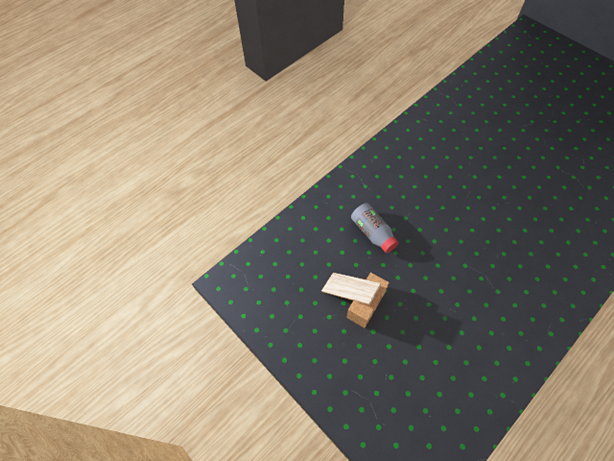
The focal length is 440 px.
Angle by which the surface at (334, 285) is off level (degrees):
35
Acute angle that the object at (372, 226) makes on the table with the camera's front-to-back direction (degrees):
33
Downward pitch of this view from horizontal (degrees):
61
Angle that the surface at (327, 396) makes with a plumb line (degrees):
90
